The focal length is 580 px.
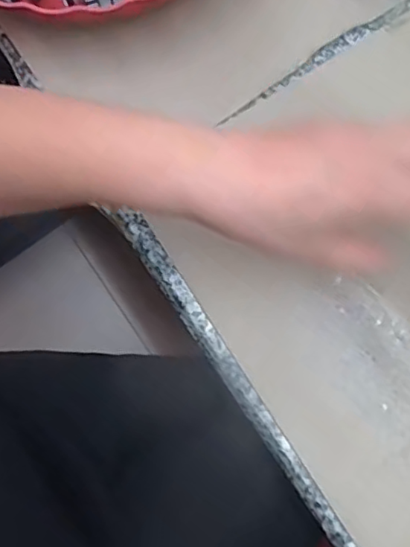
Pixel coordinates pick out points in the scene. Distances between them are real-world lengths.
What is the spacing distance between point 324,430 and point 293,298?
7.6 cm

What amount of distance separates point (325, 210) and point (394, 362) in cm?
13.4

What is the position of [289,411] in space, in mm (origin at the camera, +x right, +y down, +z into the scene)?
(48, 77, 345)

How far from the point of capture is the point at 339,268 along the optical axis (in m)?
0.300

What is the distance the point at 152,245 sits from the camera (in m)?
0.363

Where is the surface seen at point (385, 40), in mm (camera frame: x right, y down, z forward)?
(126, -162, 384)

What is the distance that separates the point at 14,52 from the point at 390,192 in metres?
0.276

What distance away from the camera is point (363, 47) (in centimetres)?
38.3

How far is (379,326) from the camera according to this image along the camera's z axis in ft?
1.157

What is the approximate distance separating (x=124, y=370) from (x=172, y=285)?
214 mm

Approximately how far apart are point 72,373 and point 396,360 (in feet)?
0.976

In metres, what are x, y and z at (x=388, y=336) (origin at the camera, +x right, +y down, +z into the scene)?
(0.110, 0.036, 0.352)

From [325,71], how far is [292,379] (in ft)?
0.667

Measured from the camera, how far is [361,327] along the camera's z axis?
35.3 centimetres

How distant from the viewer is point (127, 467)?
0.465 metres

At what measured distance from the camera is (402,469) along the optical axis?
1.120 feet

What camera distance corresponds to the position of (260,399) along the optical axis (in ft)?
1.138

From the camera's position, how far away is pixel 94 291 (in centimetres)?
115.3
